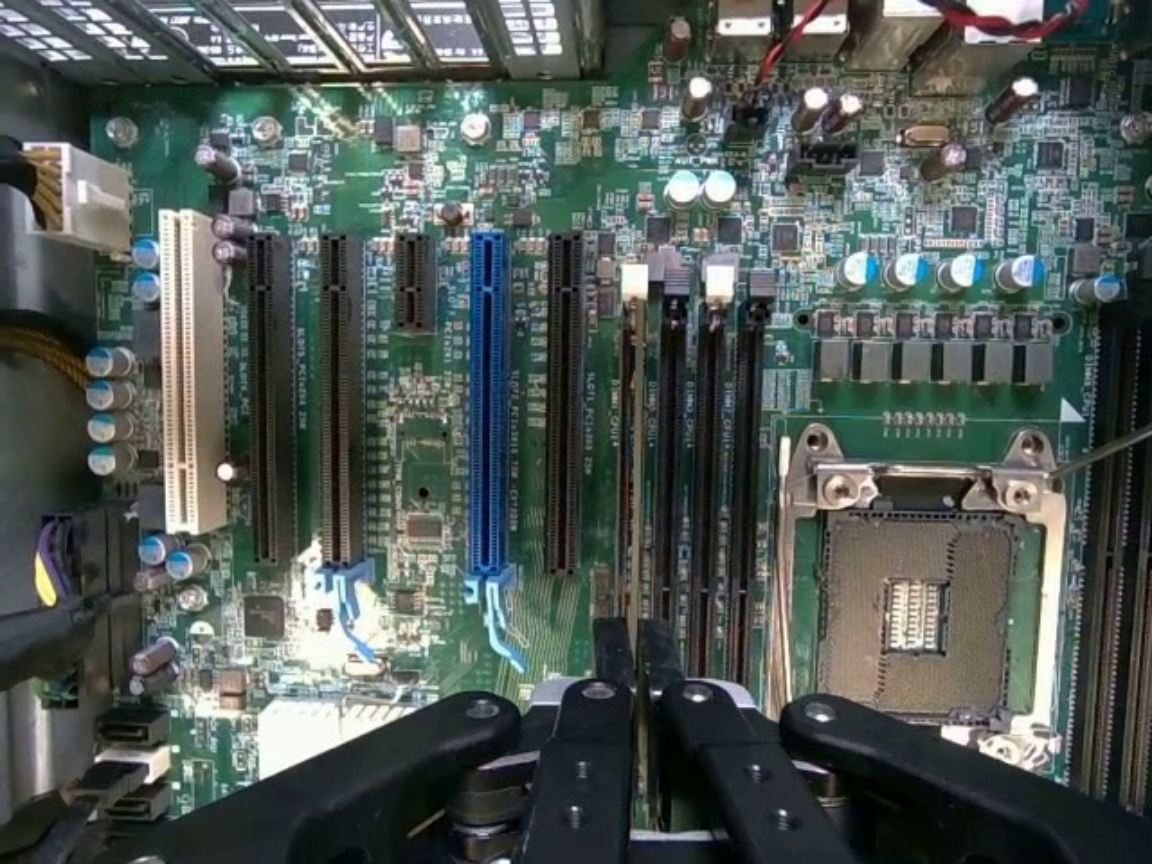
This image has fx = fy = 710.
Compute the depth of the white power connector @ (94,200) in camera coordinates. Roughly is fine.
Roughly 18 centimetres from the viewpoint.
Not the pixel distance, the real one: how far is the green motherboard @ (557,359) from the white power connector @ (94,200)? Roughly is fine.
About 13 centimetres apart.
